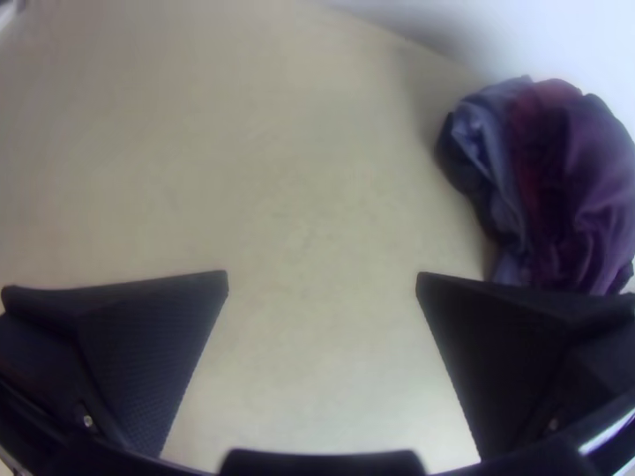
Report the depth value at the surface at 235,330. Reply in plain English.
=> In this image, the depth of the surface at 235,330 is roughly 8.7 in.
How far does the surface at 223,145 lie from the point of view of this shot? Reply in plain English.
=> Looking through the camera, the surface at 223,145 is about 10.5 in away.
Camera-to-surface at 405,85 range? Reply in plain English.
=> The scene depth at the surface at 405,85 is 13.1 in.
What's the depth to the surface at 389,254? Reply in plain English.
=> The picture puts the surface at 389,254 at a depth of 10.3 in.
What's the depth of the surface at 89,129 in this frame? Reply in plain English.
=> The picture puts the surface at 89,129 at a depth of 9.7 in.
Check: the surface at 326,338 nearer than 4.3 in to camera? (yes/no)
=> No
